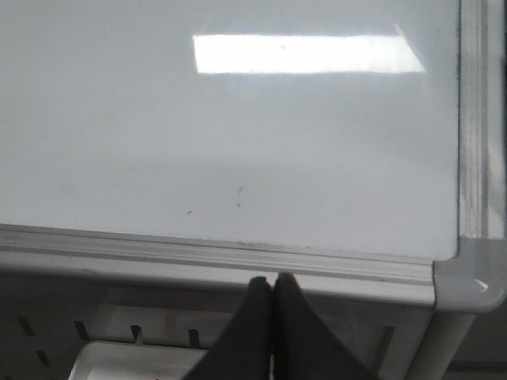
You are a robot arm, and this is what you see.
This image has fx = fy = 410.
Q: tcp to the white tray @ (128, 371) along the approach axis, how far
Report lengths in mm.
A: Something like 142 mm.
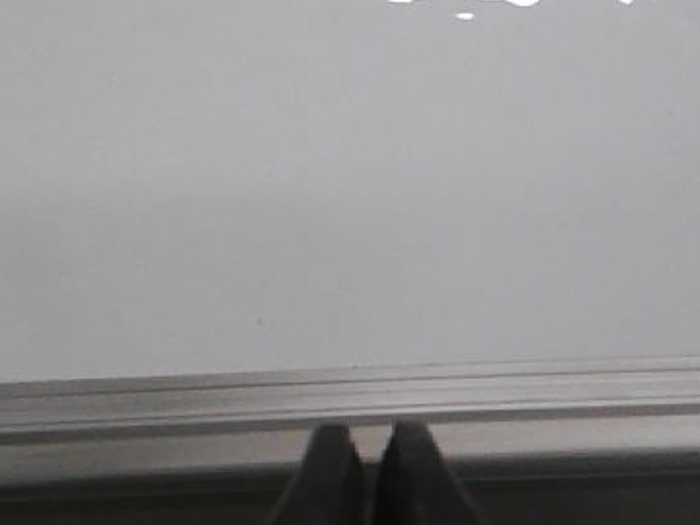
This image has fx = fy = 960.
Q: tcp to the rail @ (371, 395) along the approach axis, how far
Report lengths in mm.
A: Something like 63 mm.
